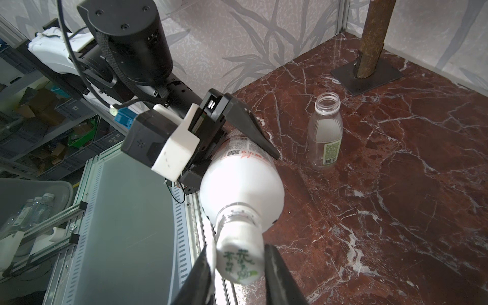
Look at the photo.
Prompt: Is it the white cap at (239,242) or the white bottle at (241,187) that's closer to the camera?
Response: white cap

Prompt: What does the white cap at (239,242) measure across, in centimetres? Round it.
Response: 2

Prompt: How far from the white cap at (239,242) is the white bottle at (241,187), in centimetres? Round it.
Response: 5

